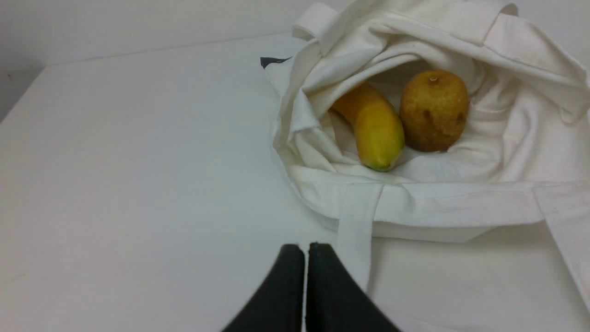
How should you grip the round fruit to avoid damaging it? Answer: Gently, without squeezing hard
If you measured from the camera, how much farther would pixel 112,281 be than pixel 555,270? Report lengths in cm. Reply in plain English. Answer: Something like 4.7 cm.
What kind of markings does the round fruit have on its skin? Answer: Darker brown patches
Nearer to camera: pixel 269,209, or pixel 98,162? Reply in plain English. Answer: That would be pixel 269,209.
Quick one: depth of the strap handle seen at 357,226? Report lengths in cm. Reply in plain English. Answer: 27.5 cm from the camera.
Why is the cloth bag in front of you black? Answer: The cloth bag isn't black; it is white.
